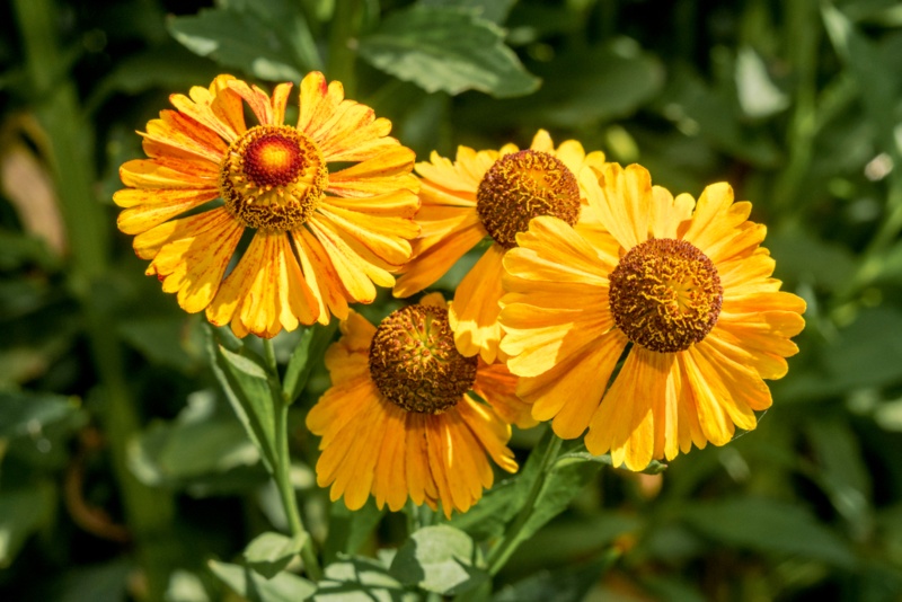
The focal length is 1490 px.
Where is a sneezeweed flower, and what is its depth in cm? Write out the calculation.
Pixel: (648, 315)
Edges: (506, 333), (804, 308)
Apparent span = sqrt((804 - 506)^2 + (333 - 308)^2) = 299 px
Real span: about 5.2 cm
Depth = focal length * real span / apparent span = 1490 * 5.2 / 299 = 25.9 cm
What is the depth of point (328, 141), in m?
0.262
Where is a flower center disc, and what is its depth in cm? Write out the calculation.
Pixel: (665, 294)
Edges: (640, 245), (690, 345)
Apparent span = sqrt((690 - 640)^2 + (345 - 245)^2) = 112 px
Real span: about 1.9 cm
Depth = focal length * real span / apparent span = 1490 * 1.9 / 112 = 25.3 cm
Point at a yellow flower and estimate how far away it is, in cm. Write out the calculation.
Pixel: (271, 203)
Edges: (115, 194), (413, 212)
Apparent span = sqrt((413 - 115)^2 + (212 - 194)^2) = 299 px
Real span: about 5.1 cm
Depth = focal length * real span / apparent span = 1490 * 5.1 / 299 = 25.4 cm
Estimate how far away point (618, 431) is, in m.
0.253
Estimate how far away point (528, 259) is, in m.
0.253
